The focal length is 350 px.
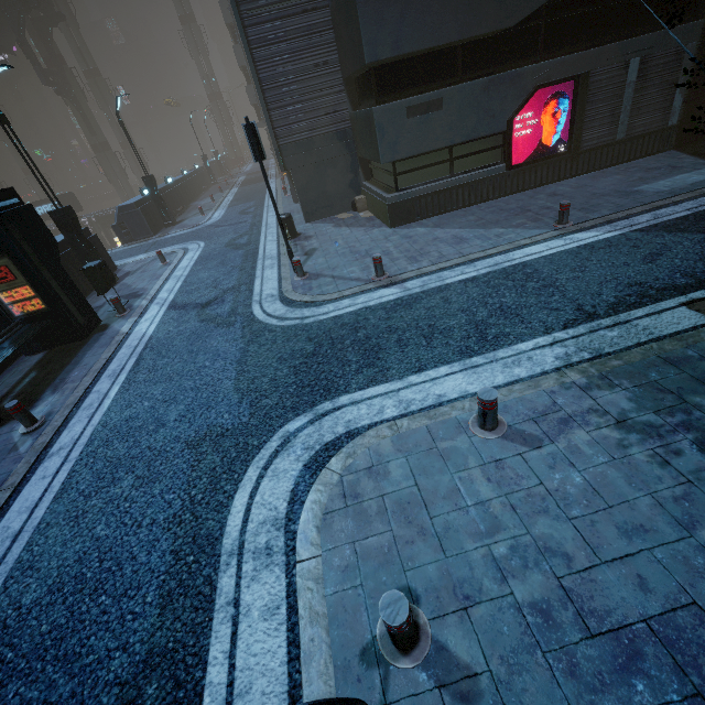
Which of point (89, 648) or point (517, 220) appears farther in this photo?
point (517, 220)

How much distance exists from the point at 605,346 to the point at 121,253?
21897mm

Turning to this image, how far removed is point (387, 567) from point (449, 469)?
1285mm

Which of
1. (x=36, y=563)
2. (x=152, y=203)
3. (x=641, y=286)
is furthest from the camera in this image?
(x=152, y=203)

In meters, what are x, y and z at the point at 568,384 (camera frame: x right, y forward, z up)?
(2.92, 4.76, -0.44)

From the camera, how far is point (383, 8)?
360 inches

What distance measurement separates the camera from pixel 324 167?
14422mm

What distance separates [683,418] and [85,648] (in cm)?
674

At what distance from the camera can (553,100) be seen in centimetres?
1102

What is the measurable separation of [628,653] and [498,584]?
0.91 m

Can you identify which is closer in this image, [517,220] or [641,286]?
[641,286]

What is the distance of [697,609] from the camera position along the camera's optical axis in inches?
106

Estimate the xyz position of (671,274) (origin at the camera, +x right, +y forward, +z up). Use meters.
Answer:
(5.81, 6.42, 1.41)

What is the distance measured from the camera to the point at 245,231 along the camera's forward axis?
1688 cm

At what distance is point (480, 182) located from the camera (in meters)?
11.9

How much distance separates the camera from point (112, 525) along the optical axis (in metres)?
4.56

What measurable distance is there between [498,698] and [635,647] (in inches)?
42.6

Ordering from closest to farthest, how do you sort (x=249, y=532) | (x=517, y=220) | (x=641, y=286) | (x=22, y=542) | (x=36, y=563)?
(x=249, y=532) → (x=36, y=563) → (x=22, y=542) → (x=641, y=286) → (x=517, y=220)

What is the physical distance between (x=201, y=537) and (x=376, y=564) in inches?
84.3

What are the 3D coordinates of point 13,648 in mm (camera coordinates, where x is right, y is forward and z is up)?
(-3450, 3590, -3012)

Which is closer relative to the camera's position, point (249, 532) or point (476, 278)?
point (249, 532)

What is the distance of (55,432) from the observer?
658cm

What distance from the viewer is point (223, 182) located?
1577 inches
